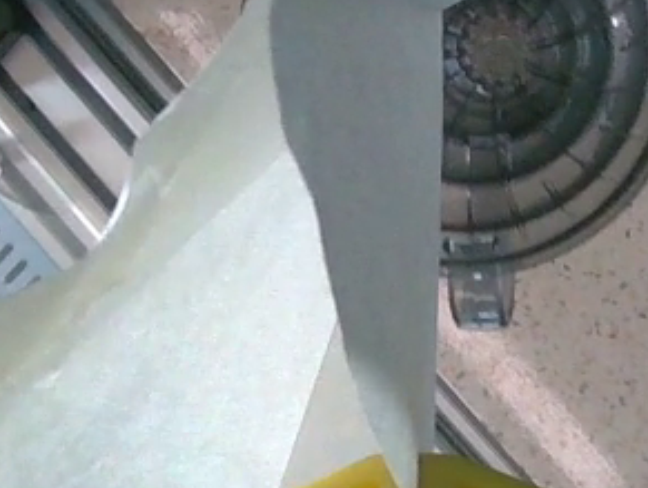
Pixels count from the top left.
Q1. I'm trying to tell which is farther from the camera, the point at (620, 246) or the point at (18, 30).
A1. It's the point at (18, 30).

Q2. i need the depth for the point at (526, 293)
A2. It's about 38.0 cm away.

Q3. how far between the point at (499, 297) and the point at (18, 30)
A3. approx 30.2 cm

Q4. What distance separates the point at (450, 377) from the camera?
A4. Approximately 39.9 cm.

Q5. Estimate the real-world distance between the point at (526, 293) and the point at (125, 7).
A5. 22.5 cm

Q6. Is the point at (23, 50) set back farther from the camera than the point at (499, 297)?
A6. Yep.

